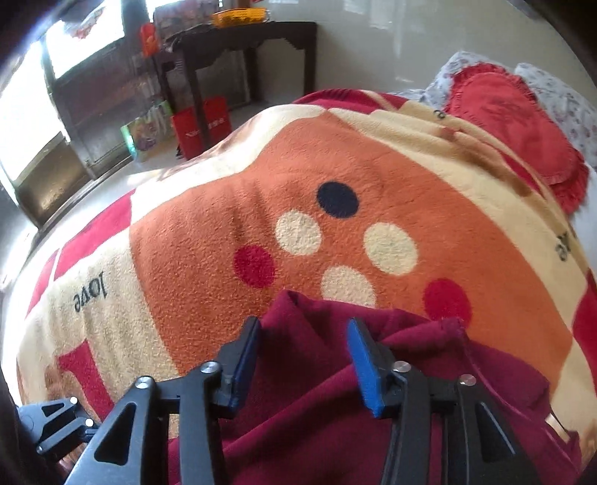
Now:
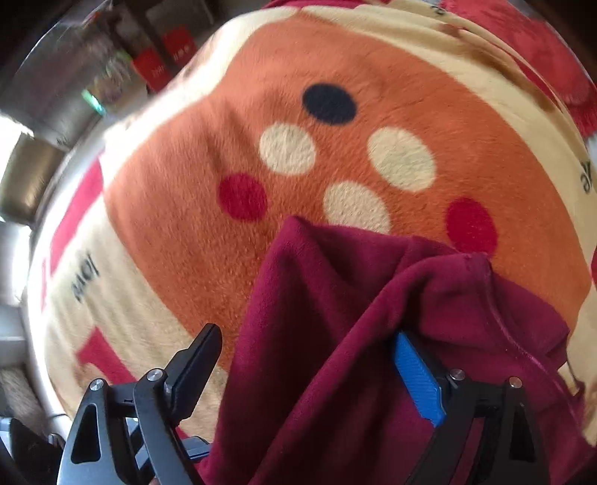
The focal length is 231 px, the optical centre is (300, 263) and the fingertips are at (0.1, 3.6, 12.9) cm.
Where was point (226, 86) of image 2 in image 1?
[256, 169]
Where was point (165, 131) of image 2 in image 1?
[199, 194]
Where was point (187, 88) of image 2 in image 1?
[222, 161]
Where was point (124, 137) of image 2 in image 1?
[157, 187]
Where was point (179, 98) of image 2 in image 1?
[214, 168]
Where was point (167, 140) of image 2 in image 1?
[199, 203]
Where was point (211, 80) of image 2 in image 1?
[244, 160]
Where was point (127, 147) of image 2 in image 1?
[161, 200]
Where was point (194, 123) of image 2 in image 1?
[225, 195]
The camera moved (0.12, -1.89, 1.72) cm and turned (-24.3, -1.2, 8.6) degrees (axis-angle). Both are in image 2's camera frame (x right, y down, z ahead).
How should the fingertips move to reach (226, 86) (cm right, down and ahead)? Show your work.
Same point in image 1: (256, 169)
Lens distortion: too large to triangulate
Depth by eye ≈ 13.8 cm
Right of the camera ≈ -6.0 cm
Down from the camera ≈ -14.3 cm
Offset = (right, down, depth) − fingertips = (-6.0, -14.3, 13.8) − (0.1, 3.6, 12.9) = (-6.1, -17.9, 0.9) cm
Between the fingers? no
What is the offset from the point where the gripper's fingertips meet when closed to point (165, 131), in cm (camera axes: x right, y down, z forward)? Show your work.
Same point in image 1: (199, 194)
Lens distortion: too large to triangulate
Depth by eye ≈ 14.2 cm
Right of the camera ≈ -11.0 cm
Down from the camera ≈ -10.8 cm
Offset = (right, down, depth) − fingertips = (-11.0, -10.8, 14.2) − (0.1, 3.6, 12.9) = (-11.1, -14.4, 1.3) cm
Between the fingers? no
